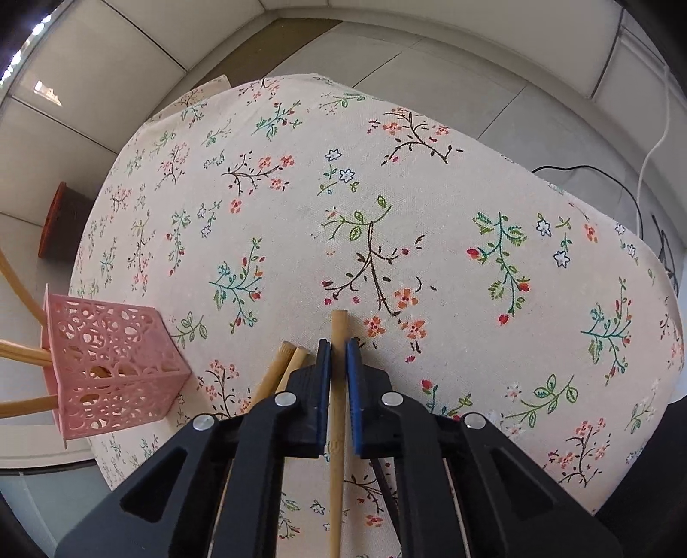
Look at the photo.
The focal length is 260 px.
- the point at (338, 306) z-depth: 132 mm
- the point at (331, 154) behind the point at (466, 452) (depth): 90 mm
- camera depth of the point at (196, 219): 175 mm
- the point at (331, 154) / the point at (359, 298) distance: 88 mm
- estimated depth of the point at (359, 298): 129 mm
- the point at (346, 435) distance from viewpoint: 120 mm
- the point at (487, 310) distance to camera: 109 mm
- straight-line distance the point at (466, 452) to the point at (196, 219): 209 mm
